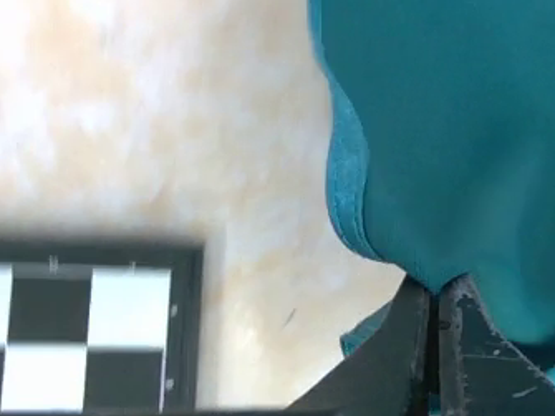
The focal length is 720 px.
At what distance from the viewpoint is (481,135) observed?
0.35m

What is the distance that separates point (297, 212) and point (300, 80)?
0.07 m

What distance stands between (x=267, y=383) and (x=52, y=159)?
16.0cm

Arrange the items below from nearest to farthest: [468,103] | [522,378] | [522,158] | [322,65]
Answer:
[522,378] → [522,158] → [468,103] → [322,65]

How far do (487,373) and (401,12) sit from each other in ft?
1.07

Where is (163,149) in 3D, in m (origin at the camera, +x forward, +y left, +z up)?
(0.401, 0.057, 0.031)

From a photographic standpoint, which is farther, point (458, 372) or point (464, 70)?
point (464, 70)

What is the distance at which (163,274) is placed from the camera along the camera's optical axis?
374mm

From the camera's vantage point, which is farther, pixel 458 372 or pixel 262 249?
pixel 262 249

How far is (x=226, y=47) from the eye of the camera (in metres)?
0.41

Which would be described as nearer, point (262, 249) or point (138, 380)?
point (138, 380)

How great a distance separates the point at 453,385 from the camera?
3.41 inches

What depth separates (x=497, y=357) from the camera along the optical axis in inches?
3.68

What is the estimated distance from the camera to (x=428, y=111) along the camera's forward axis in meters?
0.36

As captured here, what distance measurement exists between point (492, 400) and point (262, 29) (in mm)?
350

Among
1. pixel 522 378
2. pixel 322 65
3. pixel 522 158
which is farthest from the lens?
pixel 322 65

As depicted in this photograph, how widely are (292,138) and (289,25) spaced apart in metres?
0.06

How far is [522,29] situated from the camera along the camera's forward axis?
0.38 metres

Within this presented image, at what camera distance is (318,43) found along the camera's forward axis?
392 millimetres

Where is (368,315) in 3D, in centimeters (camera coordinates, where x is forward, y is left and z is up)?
(39.2, -5.1, -5.9)

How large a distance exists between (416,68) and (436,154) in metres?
0.06

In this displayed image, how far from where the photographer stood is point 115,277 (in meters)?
0.38

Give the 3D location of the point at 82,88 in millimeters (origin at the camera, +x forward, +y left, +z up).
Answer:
(404, 99, 63)
